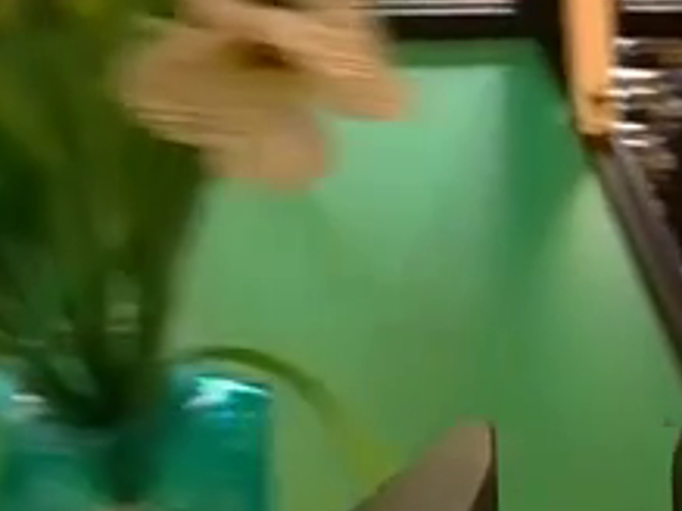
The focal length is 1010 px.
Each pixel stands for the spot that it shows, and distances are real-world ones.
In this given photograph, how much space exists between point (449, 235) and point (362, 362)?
0.093 m

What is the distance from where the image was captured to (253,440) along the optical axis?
0.826 feet

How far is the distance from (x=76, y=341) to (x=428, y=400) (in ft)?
0.712

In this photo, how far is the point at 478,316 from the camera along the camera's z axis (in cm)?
43.1

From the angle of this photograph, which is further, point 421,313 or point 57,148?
point 421,313

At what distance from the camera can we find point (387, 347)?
0.416 metres

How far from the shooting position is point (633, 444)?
37.3 cm

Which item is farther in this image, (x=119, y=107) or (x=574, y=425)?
(x=574, y=425)

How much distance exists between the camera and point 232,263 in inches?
18.15

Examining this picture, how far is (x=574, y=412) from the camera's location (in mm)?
386

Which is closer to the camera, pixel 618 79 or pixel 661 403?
pixel 661 403

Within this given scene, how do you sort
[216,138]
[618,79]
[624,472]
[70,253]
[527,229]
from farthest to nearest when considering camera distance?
[618,79] → [527,229] → [624,472] → [70,253] → [216,138]

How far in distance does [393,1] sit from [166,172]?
0.489m

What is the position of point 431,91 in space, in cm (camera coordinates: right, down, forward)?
(5.3, -9.3, 57.7)

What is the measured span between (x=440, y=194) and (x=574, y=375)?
13.3cm

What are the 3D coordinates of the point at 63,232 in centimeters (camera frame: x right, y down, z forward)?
(-4.5, -0.4, 17.5)

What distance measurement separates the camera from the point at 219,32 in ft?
0.418

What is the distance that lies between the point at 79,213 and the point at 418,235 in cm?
31.2

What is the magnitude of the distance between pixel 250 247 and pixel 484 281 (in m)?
0.107

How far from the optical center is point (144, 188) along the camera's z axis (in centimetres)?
17.2

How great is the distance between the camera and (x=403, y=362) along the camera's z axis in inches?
16.13

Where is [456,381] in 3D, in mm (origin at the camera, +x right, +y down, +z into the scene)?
(47, 51, 401)

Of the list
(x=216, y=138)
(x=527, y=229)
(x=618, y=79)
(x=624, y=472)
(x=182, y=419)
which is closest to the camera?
(x=216, y=138)
